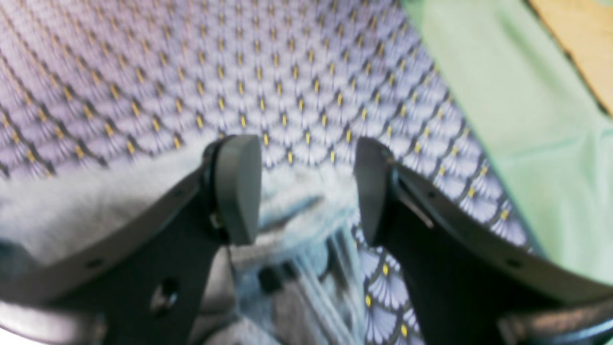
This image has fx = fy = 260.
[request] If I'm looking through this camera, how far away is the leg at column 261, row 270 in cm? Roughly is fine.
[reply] Not in frame.
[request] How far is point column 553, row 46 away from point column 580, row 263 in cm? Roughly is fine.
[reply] 29
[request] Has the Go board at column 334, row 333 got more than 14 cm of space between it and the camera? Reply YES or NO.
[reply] Not in this picture.
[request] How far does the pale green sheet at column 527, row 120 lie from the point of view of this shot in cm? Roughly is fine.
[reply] 28
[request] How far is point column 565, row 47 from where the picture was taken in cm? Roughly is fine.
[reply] 34
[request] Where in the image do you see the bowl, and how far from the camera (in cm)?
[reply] Can't see any bowl.
